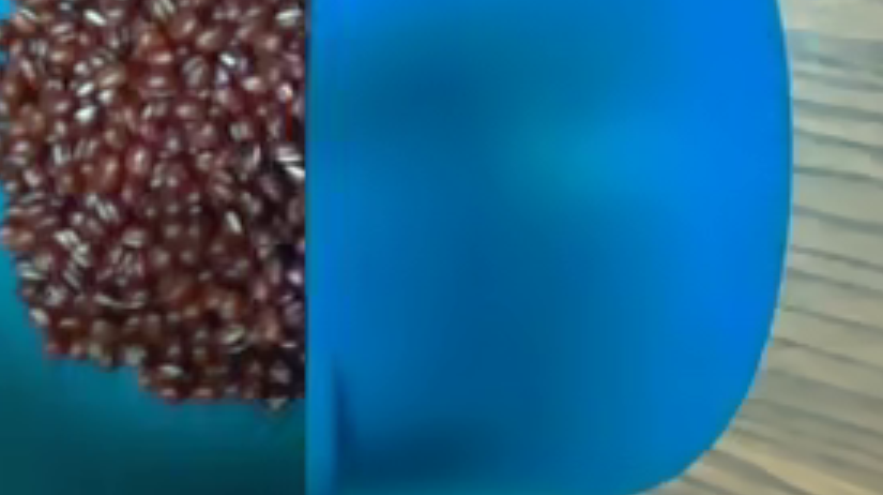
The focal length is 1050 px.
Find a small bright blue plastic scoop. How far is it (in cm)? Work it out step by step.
Position in the image: (534, 162)
Edges: (316, 167), (791, 167)
Size in pixels = 791 - 316 = 475 px
Actual size ~ 4.4 cm
Depth = focal length * actual size / size in pixels = 1050 * 4.4 / 475 = 9.7 cm
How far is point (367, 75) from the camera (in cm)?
9.2
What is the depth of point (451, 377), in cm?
9.4
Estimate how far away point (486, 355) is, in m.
0.094
